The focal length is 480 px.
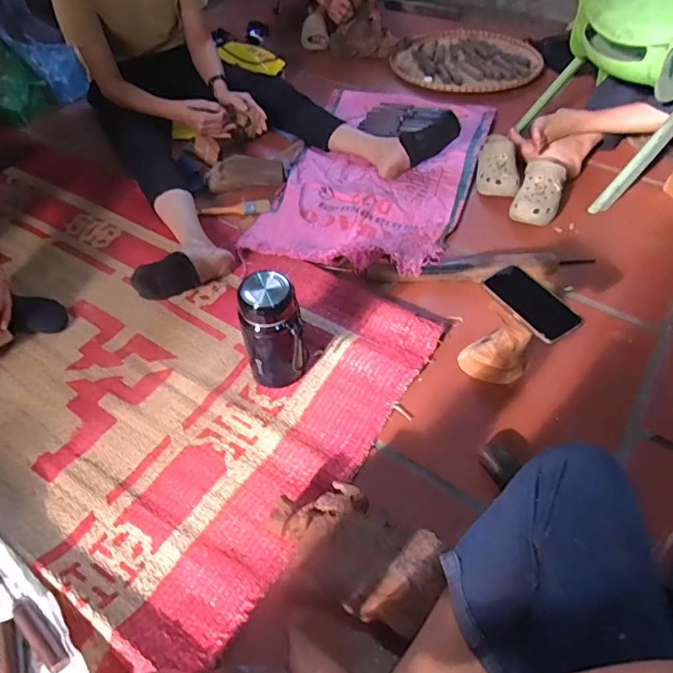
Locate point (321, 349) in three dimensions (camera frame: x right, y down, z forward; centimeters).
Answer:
(-2.8, 2.4, 90.7)

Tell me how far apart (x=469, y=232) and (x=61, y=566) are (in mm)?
1085

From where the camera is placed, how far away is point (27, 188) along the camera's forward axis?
1220 mm

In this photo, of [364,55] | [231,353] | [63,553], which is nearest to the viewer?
[63,553]

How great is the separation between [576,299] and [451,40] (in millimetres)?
1229

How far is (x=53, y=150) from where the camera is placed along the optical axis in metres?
1.376

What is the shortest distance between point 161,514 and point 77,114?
131.8cm

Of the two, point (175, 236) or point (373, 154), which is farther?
point (373, 154)

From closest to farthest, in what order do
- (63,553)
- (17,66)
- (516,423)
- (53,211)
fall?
(63,553) → (516,423) → (53,211) → (17,66)

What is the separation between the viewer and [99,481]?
0.761 meters

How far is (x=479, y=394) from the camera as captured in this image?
83.7 cm

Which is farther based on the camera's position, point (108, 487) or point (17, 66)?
point (17, 66)

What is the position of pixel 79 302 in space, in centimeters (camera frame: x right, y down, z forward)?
(-53.0, -7.1, 99.3)

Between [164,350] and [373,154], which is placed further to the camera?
[373,154]

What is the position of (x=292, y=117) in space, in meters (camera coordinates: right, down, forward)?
(-0.122, -0.614, 1.349)

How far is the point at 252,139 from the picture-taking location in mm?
1337

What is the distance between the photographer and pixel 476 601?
0.485m

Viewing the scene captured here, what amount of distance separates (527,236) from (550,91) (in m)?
0.485

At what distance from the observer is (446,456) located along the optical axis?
0.782 meters

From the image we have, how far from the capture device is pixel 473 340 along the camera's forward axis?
920 millimetres

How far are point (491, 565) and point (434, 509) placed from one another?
0.752 feet

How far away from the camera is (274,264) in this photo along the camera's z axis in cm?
104.1

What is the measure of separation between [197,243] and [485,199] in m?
0.685
